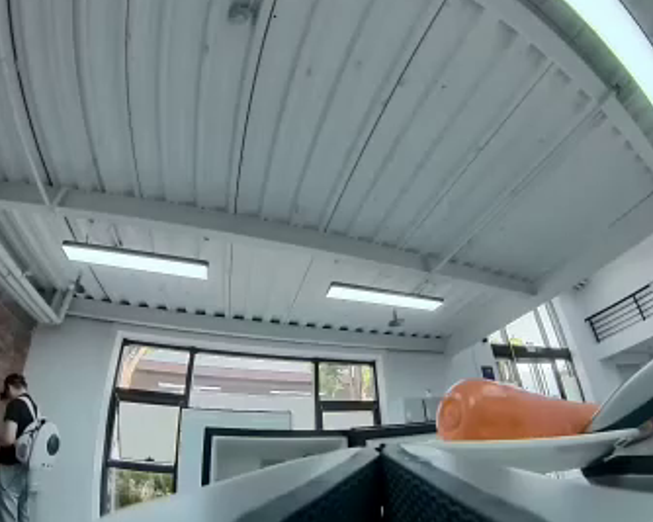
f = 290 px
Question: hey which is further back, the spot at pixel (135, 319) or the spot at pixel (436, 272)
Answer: The spot at pixel (135, 319)

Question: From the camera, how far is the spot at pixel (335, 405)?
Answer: ~3.86 meters

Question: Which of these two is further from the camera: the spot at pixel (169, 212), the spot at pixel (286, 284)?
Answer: The spot at pixel (286, 284)

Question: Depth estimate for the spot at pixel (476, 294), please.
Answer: ~3.40 meters

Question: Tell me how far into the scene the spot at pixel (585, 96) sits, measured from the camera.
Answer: ~1.39 meters

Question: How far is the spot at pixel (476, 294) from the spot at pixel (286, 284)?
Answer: ~2.33 meters

